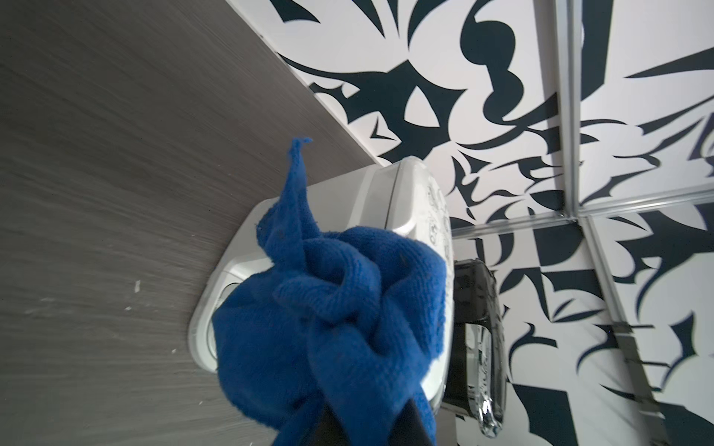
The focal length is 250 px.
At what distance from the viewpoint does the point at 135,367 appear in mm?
215

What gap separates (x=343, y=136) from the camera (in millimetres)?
545

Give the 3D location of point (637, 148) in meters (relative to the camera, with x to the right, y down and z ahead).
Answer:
(0.642, -0.146, 0.584)

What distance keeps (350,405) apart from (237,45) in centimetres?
44.9

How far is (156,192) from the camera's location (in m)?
0.251

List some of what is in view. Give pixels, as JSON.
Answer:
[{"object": "bunched blue cloth", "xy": [328, 309]}]

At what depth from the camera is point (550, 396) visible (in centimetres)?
70.9

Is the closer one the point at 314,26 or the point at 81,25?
the point at 81,25

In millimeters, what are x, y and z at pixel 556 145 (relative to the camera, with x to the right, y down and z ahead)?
(467, -157, 606)

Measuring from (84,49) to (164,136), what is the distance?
0.085 meters

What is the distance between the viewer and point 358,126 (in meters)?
0.593

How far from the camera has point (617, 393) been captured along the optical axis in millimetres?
637

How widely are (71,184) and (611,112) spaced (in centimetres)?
82.6

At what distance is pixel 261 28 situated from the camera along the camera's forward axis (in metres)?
0.407

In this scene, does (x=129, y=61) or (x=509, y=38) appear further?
(x=509, y=38)

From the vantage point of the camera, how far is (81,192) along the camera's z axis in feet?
0.686

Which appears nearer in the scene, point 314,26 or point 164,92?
point 164,92

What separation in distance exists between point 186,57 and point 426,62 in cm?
37.2
